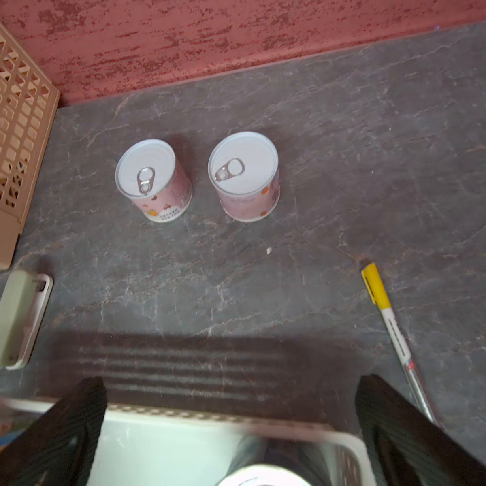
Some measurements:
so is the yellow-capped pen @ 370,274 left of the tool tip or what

no

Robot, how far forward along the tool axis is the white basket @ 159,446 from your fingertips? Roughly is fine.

around 9cm

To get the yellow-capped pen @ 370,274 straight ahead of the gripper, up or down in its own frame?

down

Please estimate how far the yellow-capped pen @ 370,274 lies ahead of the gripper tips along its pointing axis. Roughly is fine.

around 17cm

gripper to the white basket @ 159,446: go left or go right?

left

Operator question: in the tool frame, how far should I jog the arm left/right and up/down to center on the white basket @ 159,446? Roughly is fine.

7cm left, then 20cm down

